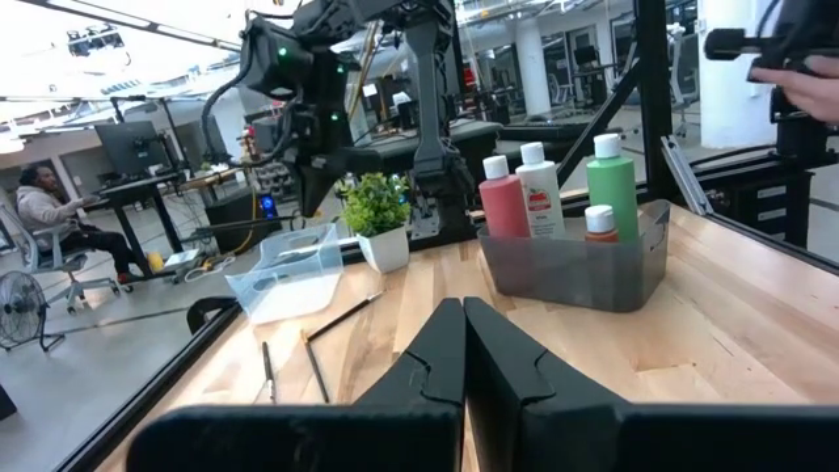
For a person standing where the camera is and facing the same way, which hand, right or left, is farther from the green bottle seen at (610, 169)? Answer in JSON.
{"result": "left"}

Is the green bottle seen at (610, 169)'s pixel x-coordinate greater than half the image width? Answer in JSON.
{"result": "yes"}

